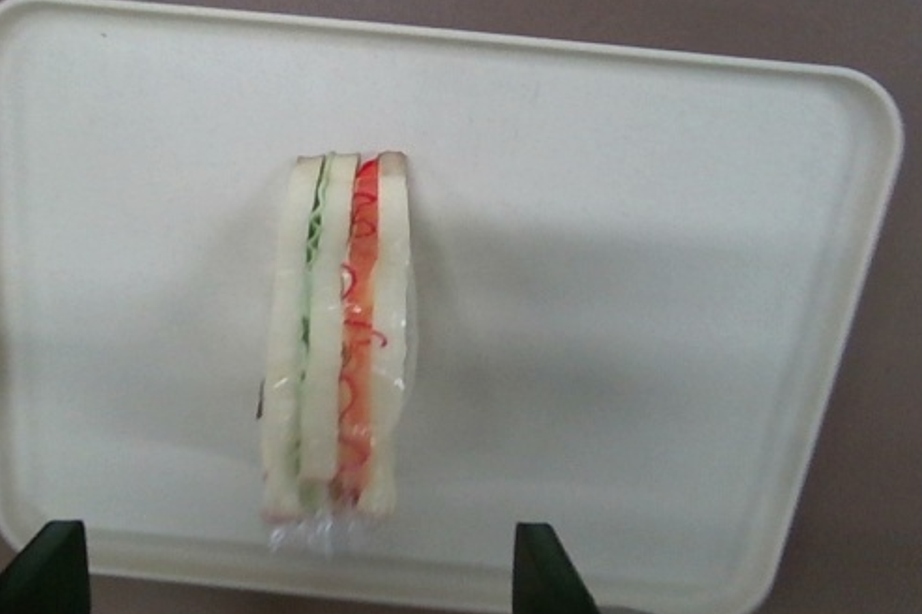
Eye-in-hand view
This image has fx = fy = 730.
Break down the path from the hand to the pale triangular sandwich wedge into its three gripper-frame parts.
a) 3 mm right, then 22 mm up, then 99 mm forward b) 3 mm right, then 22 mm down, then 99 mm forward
a
